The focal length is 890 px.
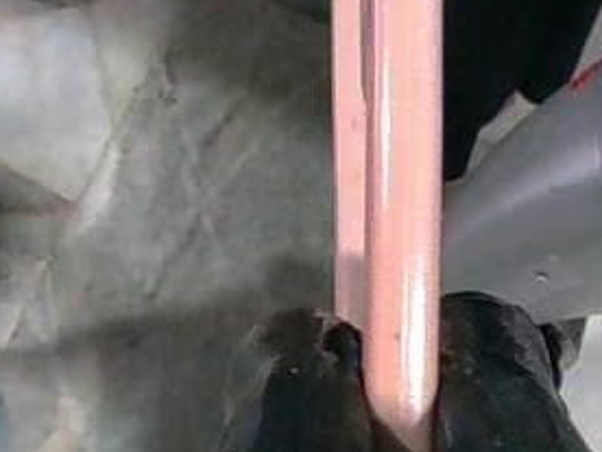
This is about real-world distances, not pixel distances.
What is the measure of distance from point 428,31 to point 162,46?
88.8 cm

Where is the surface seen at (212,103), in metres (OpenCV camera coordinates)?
(-0.090, -0.122, 0.914)

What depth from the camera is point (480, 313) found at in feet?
0.278

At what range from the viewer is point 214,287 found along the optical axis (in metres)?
0.827

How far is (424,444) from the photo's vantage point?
7.3 centimetres

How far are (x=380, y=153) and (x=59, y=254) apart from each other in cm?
78.5

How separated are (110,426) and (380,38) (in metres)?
0.731

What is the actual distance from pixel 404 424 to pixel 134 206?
2.625 ft

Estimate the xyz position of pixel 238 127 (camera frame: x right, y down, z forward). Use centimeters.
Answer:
(-6.3, -9.7, 90.5)

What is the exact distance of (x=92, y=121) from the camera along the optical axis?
0.890 meters

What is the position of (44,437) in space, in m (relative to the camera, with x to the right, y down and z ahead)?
(-0.220, 0.182, 0.754)

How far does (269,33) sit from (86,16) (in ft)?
0.625

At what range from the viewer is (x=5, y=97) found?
2.924 ft

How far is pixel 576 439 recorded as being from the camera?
6.8 centimetres

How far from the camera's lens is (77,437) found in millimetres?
756

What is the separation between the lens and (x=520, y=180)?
0.341 metres

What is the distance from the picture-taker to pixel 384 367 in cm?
7.5

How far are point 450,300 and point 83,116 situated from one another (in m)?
0.842
